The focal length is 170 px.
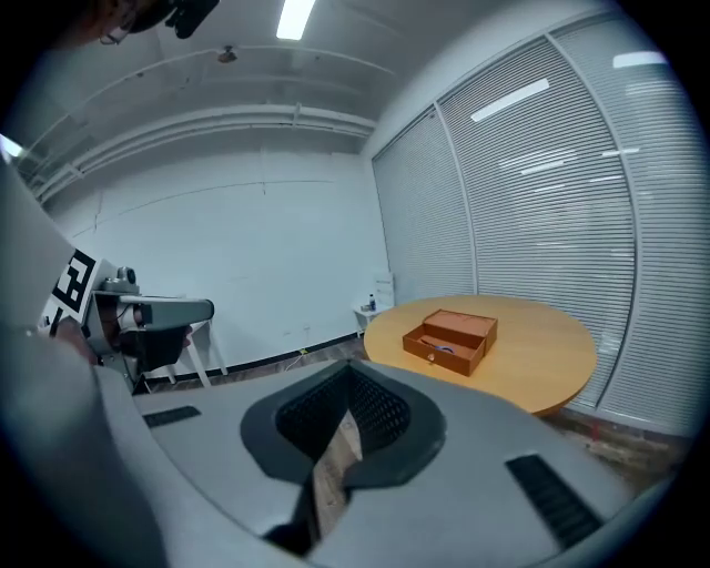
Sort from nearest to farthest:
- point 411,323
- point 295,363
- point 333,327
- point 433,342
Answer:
point 433,342 → point 411,323 → point 295,363 → point 333,327

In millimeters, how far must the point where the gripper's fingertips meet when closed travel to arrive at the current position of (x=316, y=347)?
2197

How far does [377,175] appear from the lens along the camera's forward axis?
1.949m

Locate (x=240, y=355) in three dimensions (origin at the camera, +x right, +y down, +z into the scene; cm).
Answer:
(-135.5, 89.4, 168.6)

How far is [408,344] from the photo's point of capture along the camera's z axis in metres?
0.533

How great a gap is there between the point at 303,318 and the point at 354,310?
0.666 meters

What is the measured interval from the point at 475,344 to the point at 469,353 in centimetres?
3.4

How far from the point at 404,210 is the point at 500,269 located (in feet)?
3.658

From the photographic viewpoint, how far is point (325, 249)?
207.1 centimetres

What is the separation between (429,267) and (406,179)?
37.74 inches

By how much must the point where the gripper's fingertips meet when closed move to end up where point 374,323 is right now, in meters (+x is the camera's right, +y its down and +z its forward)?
(0.116, 0.169, 0.748)

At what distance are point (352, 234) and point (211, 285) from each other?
1.831 meters

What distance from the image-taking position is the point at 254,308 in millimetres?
1752

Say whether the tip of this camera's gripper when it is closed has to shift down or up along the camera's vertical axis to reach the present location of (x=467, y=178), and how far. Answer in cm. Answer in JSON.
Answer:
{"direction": "up", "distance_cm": 83.0}

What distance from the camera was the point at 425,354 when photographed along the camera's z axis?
47.8 cm

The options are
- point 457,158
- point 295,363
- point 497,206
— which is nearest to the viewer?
point 497,206

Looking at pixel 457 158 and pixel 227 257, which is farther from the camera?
pixel 227 257

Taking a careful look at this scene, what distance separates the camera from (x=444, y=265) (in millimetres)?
1394

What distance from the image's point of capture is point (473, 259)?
1.114m

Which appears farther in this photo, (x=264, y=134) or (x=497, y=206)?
(x=264, y=134)

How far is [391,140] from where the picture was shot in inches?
60.59

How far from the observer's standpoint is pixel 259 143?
160.8 centimetres

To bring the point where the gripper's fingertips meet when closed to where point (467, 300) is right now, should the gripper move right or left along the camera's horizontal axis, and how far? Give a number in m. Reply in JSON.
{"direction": "right", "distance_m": 0.749}

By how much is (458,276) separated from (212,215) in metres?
2.583

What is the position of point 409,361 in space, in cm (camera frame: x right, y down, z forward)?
(18.1, 25.8, 49.3)

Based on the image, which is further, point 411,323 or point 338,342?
point 338,342

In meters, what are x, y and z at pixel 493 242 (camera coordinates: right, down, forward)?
(0.985, -0.272, 0.969)
